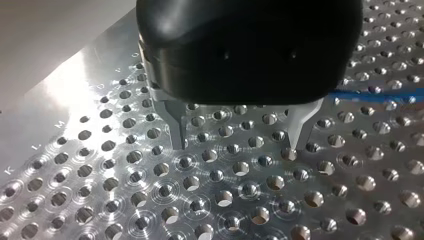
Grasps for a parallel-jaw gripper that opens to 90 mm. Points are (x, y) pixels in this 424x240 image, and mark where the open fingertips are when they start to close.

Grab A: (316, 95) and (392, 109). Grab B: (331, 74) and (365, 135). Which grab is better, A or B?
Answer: B

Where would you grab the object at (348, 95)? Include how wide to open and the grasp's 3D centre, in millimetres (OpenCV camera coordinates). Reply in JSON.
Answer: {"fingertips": [[341, 87], [357, 119]], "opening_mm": 27, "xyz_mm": [81, -16, 186]}

